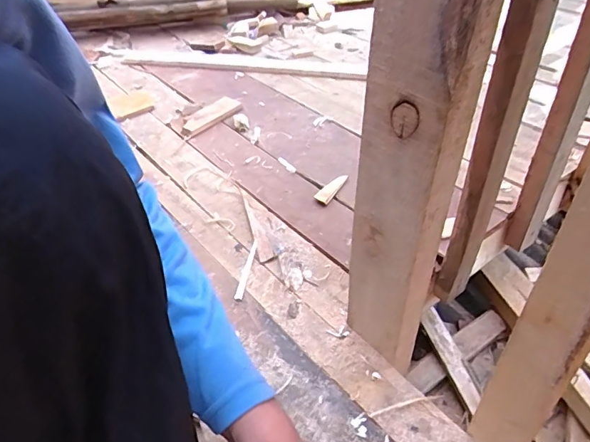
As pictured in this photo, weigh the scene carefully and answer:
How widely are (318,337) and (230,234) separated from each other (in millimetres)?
264

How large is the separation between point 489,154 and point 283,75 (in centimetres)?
89.6

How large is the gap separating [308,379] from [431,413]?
15.2 cm

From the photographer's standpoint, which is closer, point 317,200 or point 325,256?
point 325,256

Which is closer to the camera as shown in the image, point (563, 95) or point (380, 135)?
point (380, 135)

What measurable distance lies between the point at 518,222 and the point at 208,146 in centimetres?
64.8

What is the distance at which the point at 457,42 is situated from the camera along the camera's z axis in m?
0.361

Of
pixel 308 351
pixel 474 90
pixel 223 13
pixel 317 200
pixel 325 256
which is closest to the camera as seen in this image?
pixel 474 90

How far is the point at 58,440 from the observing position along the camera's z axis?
22.2cm

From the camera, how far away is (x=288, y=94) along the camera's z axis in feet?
4.267

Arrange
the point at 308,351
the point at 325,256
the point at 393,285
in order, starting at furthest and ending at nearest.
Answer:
the point at 325,256
the point at 308,351
the point at 393,285

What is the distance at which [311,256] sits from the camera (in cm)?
78.8

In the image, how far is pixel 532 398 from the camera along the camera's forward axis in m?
0.449

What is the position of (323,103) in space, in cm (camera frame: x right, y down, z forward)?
(7.3, -30.4, 123.7)

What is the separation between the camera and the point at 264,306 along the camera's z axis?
709 mm

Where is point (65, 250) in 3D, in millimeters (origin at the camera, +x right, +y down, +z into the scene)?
(-85, 11, 175)

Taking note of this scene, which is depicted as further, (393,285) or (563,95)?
(563,95)

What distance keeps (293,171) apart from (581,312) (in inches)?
26.21

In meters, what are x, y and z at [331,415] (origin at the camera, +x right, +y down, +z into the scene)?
(0.043, 0.231, 0.570)

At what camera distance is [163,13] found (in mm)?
1658

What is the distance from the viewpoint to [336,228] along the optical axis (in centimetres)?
83.3

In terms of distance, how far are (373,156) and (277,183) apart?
1.602 feet

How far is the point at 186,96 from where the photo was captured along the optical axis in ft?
4.156
